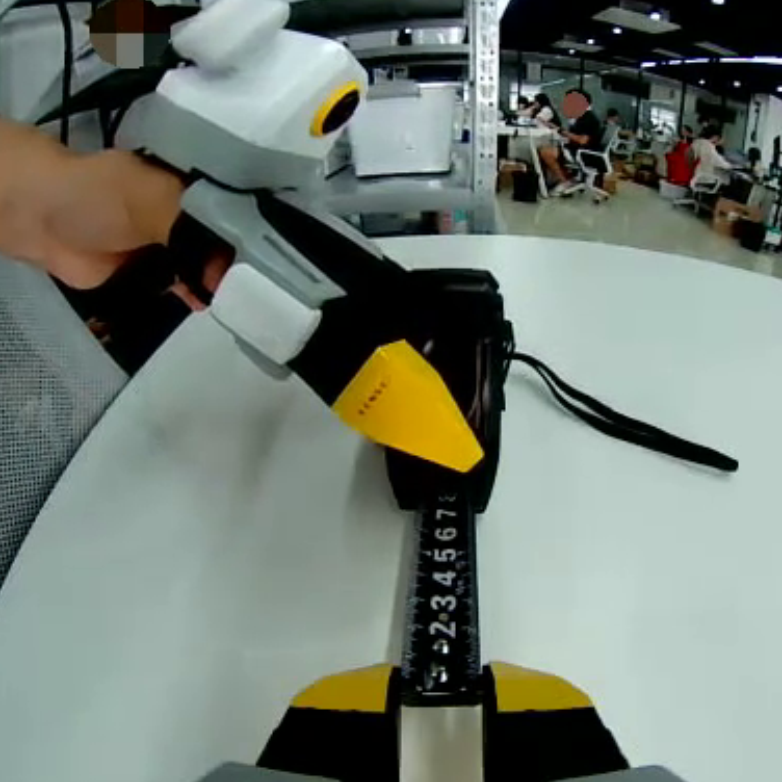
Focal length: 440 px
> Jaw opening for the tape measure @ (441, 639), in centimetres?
2.1 centimetres
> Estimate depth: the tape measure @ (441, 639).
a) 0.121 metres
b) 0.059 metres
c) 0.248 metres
a) 0.121 metres
